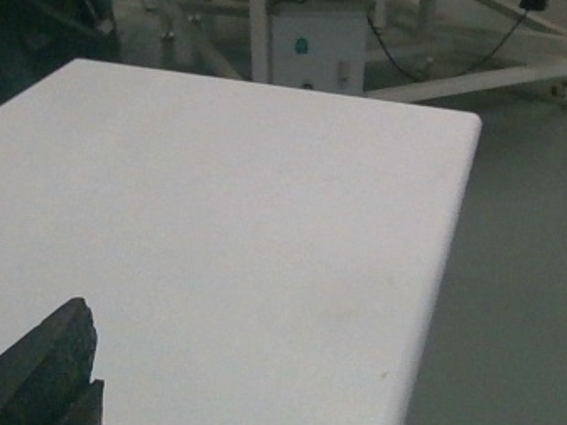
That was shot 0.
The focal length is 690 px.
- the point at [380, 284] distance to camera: 49.1 cm
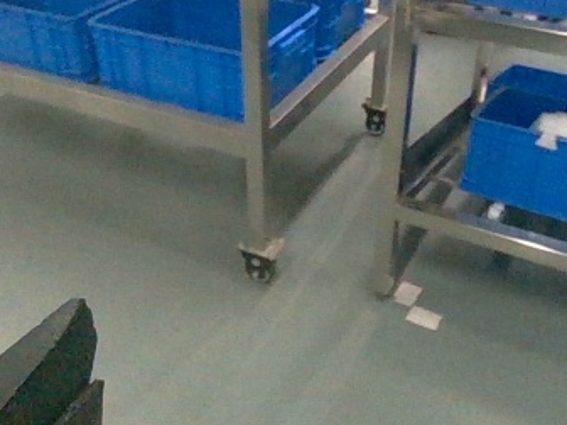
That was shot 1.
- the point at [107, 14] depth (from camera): 152.9 cm
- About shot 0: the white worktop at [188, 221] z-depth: 56.2 cm
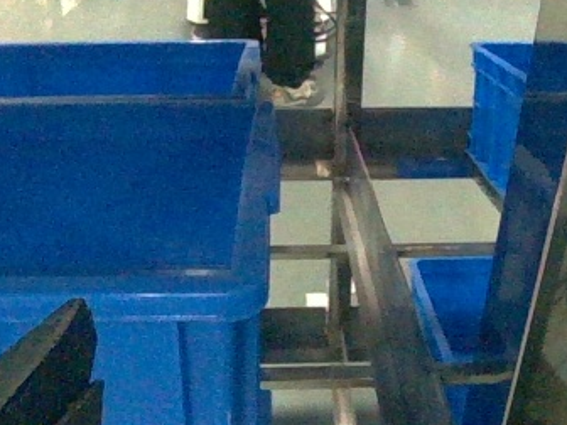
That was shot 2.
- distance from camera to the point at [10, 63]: 92.3 cm
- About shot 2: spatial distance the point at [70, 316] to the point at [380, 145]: 95.3 cm
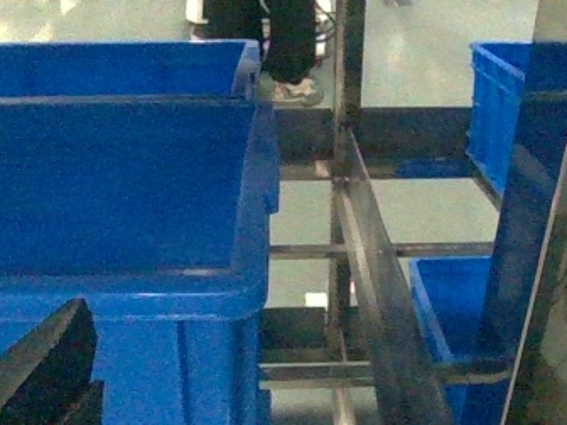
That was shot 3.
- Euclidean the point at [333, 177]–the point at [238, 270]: 67.3 cm
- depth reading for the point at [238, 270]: 32.2 cm
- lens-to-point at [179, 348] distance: 33.7 cm
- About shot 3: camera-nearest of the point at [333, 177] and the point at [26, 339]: the point at [26, 339]
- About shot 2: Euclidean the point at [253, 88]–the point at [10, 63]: 38.2 cm
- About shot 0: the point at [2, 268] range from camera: 51.9 cm
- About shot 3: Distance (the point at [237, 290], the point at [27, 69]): 73.3 cm
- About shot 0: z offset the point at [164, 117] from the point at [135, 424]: 31.3 cm
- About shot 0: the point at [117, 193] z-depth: 59.9 cm
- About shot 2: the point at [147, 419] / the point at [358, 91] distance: 70.9 cm
